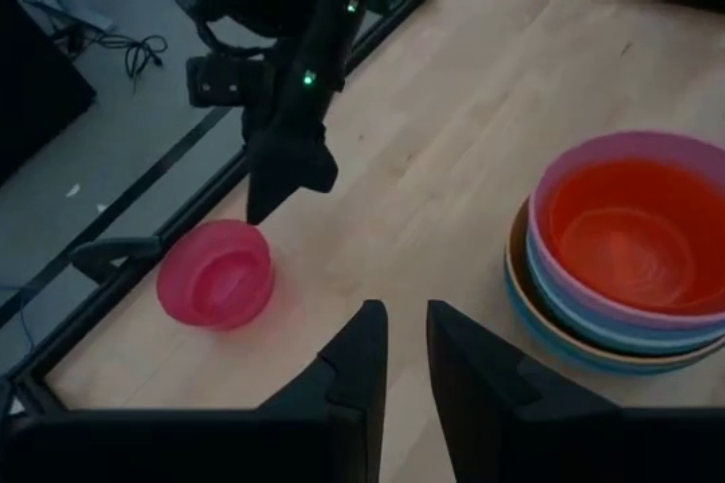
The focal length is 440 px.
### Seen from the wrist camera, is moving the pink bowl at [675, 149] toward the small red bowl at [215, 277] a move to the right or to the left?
Left.

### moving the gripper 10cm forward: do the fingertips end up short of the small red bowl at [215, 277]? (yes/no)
Yes.

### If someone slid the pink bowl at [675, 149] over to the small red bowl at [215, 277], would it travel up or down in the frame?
Down.

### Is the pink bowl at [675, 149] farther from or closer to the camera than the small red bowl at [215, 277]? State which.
Closer.

